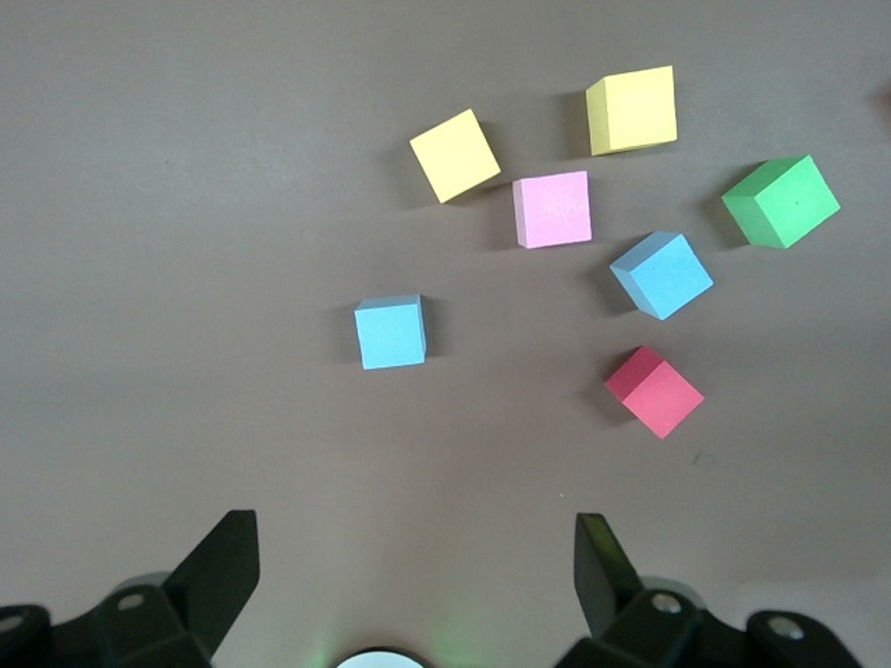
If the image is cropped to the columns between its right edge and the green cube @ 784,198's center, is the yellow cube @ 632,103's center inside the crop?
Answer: no
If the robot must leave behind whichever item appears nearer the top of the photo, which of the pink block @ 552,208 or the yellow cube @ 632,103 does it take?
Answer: the pink block
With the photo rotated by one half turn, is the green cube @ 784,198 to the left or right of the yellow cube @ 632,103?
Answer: left
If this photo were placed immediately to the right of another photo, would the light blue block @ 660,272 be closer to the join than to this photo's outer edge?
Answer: no
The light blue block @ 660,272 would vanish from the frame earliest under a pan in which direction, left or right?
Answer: left
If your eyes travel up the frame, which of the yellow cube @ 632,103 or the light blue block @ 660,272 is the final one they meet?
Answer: the yellow cube
